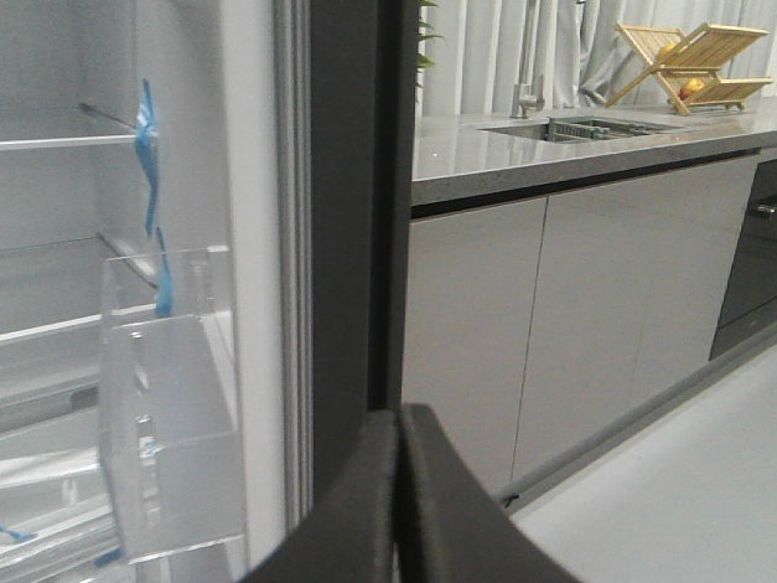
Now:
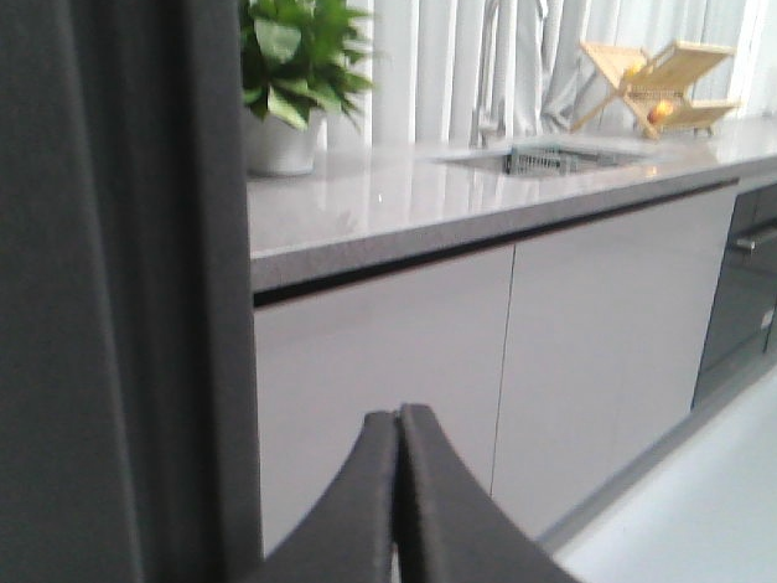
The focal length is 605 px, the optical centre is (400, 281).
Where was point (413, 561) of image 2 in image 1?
on the gripper
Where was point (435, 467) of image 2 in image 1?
on the gripper
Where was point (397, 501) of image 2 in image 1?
on the gripper
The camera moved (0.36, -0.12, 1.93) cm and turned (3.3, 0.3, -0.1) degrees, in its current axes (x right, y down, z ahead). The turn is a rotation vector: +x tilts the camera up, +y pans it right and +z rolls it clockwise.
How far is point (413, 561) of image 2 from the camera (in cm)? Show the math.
In image 1: it moves with the camera, so can't triangulate
Depth ≈ 7.9 cm
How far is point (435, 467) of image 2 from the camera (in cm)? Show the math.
In image 1: it moves with the camera, so can't triangulate
Depth ≈ 9.0 cm
